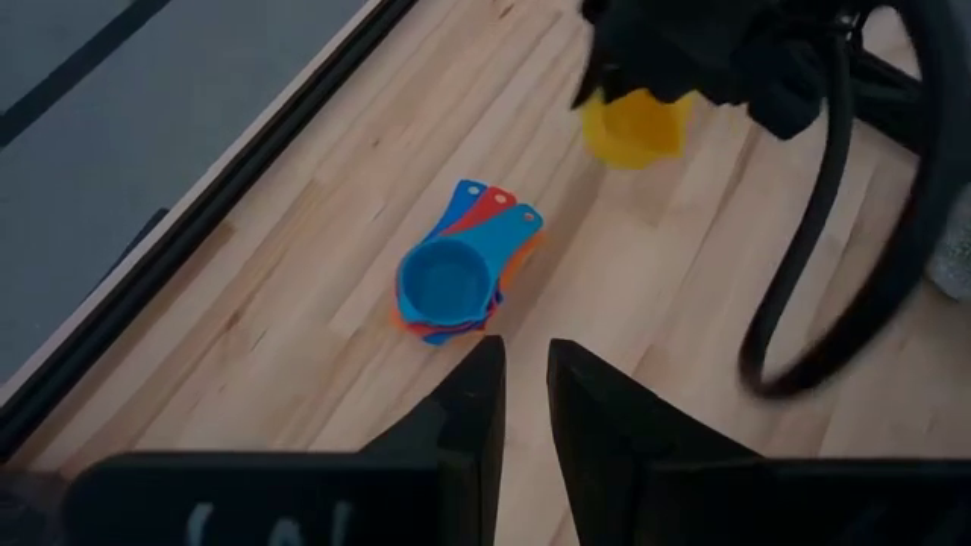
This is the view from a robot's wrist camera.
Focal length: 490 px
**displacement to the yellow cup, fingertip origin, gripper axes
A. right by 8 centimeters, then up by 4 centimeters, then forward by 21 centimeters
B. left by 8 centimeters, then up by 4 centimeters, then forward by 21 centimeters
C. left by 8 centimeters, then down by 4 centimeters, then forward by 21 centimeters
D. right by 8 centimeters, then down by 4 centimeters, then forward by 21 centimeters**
A

